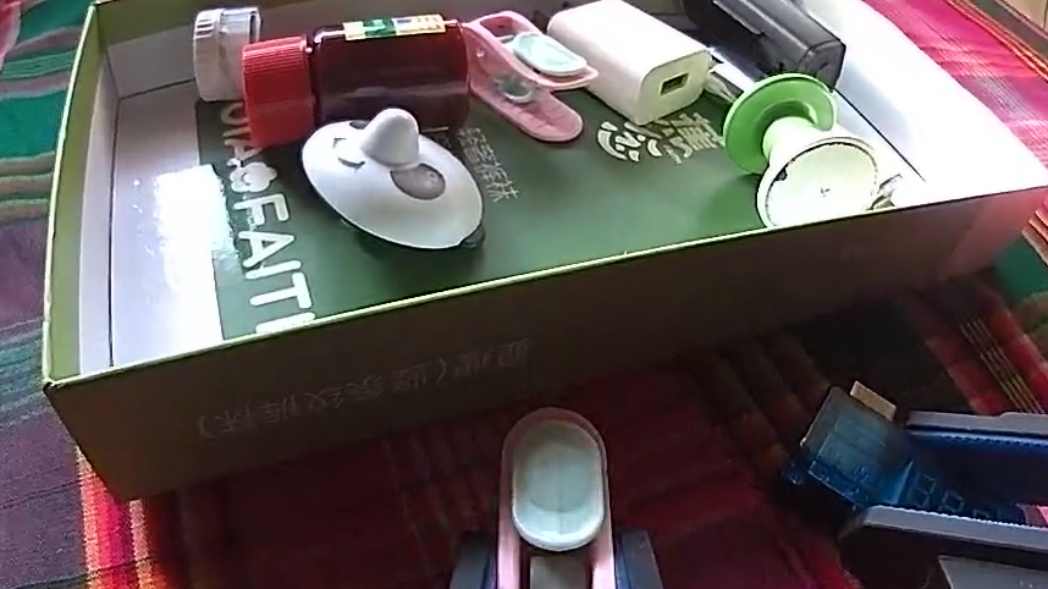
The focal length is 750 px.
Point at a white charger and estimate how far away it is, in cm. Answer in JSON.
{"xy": [654, 70], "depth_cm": 19.6}
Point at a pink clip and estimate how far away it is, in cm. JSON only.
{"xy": [551, 538], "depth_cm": 11.0}
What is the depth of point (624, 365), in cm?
15.2
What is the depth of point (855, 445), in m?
0.136
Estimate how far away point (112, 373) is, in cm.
9.6
